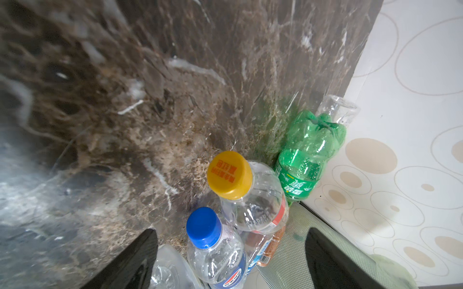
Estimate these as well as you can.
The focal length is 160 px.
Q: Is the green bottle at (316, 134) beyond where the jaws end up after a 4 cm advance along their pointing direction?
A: yes
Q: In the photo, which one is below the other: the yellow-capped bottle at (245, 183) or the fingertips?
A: the fingertips
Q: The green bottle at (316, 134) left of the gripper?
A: no
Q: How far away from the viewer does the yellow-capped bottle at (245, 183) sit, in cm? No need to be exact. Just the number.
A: 11
